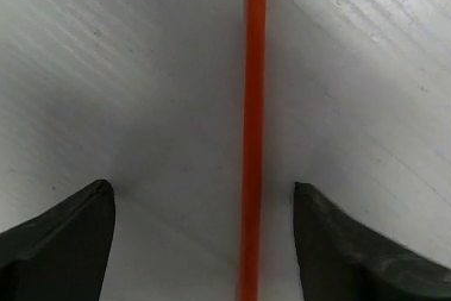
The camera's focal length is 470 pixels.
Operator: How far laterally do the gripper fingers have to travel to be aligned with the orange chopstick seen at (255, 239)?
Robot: right by 1.8 cm
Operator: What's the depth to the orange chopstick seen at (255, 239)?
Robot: 15.7 cm
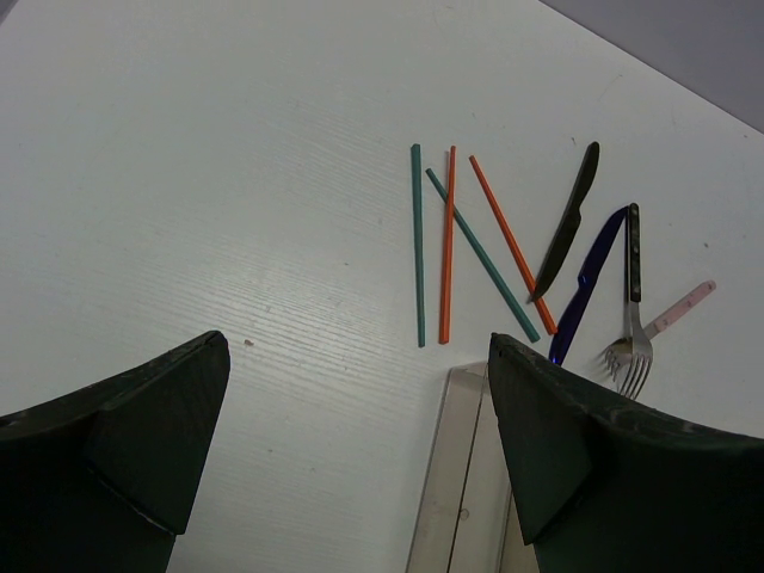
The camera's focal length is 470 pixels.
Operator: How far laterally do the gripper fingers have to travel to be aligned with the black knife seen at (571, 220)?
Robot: right by 20.5 cm
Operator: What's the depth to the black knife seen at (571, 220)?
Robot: 47.6 cm
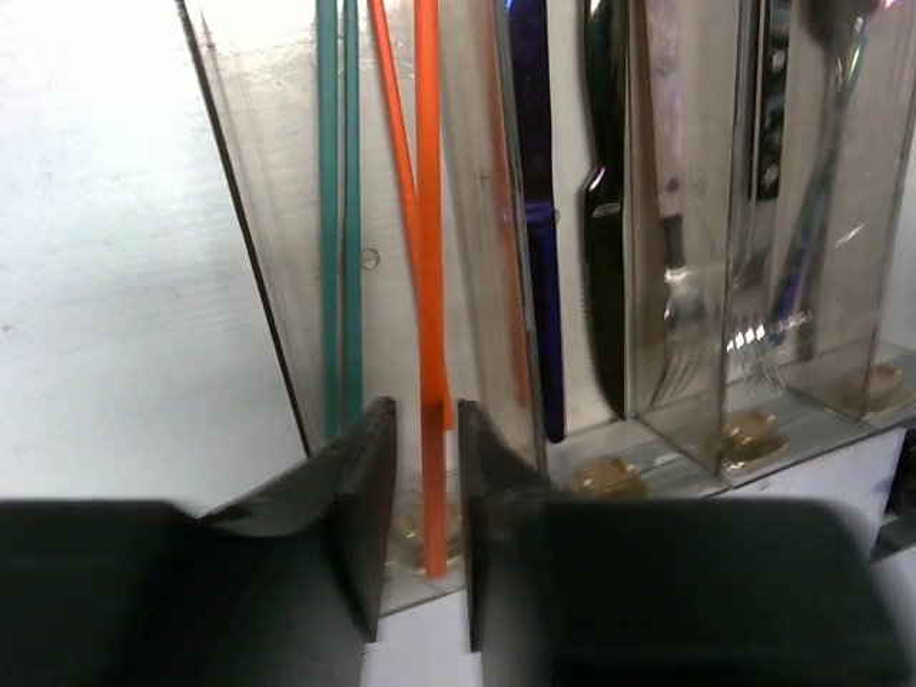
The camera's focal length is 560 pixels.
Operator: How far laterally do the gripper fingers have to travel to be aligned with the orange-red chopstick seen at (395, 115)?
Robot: left by 1.4 cm
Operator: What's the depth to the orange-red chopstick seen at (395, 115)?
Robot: 20.2 cm
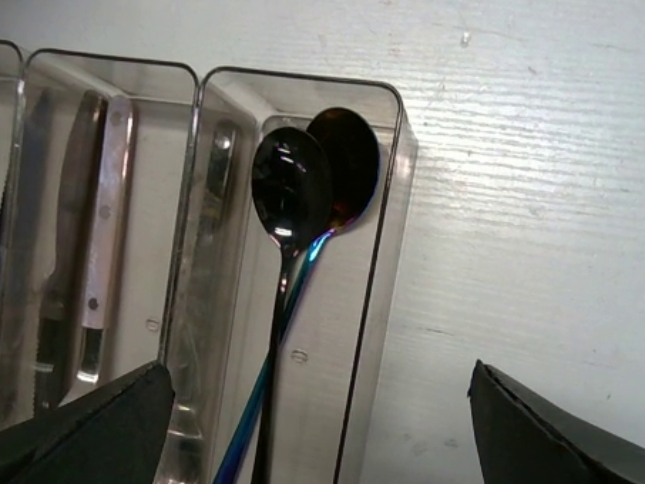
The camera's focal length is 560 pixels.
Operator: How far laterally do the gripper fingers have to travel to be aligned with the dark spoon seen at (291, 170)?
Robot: left by 1.7 cm
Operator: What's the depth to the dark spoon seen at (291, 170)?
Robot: 23.4 cm
